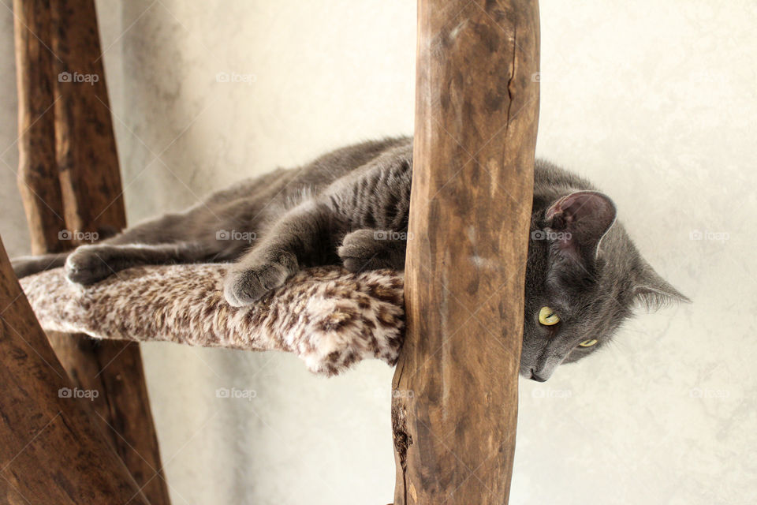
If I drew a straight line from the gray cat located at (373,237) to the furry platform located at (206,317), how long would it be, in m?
Estimated: 0.136 m.

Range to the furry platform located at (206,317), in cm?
Roughly 53.3 cm from the viewpoint.

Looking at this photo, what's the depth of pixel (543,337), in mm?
It's about 528 mm away.

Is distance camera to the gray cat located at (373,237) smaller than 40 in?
yes

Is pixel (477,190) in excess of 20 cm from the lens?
yes

